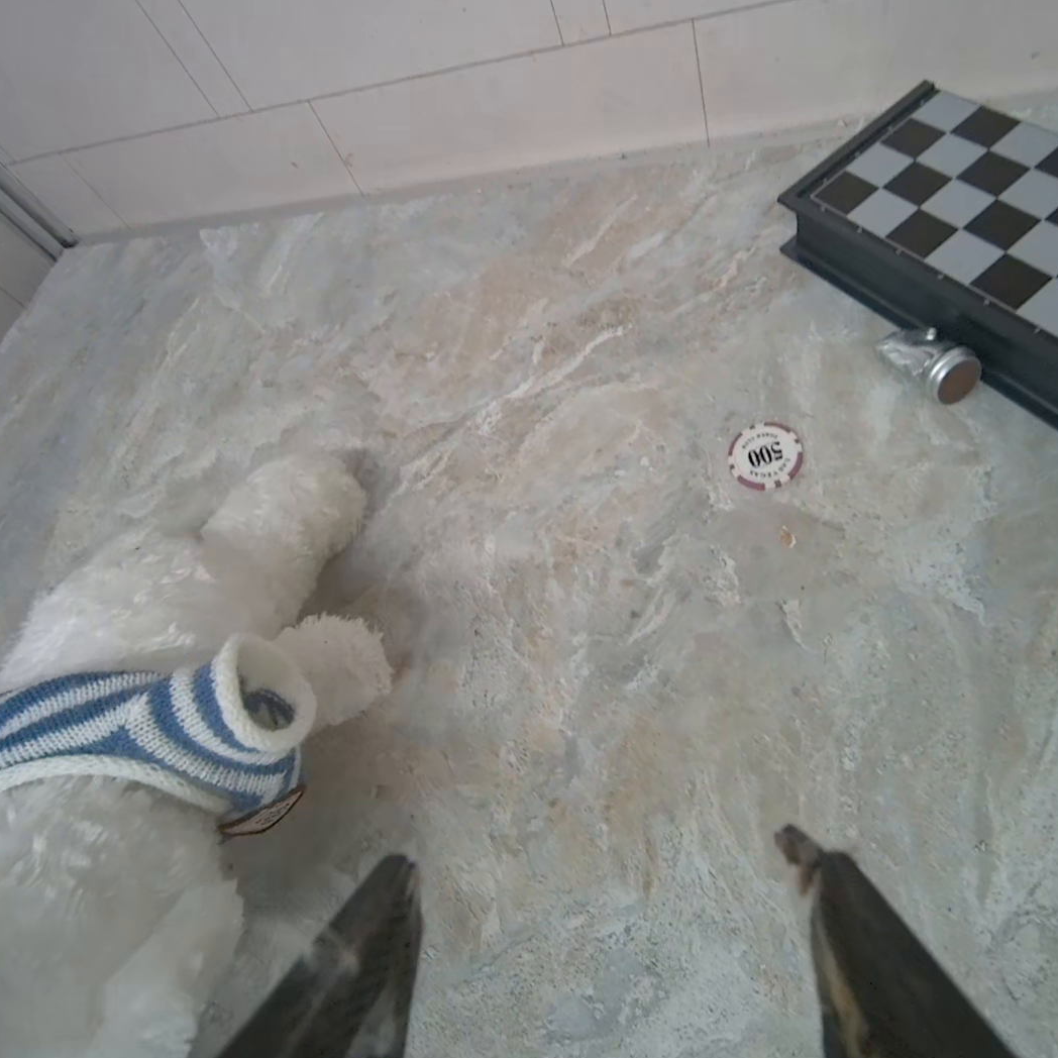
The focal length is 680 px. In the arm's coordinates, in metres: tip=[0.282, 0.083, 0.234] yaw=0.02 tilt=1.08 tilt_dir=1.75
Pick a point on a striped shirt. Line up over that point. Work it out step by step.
Striped shirt: pixel (188, 734)
Where the gripper would land: (751, 959)
Offset right in the picture ≈ -0.178 m
Offset up in the picture ≈ 0.064 m
Picture right, in the arm's axes = (cos(yaw), sin(yaw)) = (cos(0.02), sin(0.02)) = (1.000, 0.020)
Picture up, in the arm's axes = (-sin(yaw), cos(yaw)) = (-0.020, 1.000)
Move = offset right * picture right + offset up * picture up = -0.178 * (1.000, 0.020) + 0.064 * (-0.020, 1.000) = (-0.179, 0.060) m
Goal = tip + move = (0.282, 0.083) + (-0.179, 0.060) = (0.103, 0.143) m
Distance to move = sqrt((-0.179)^2 + 0.060^2) = 0.189 m
Already lined up (within 0.02 m)? 0.189 >= 0.02, so no
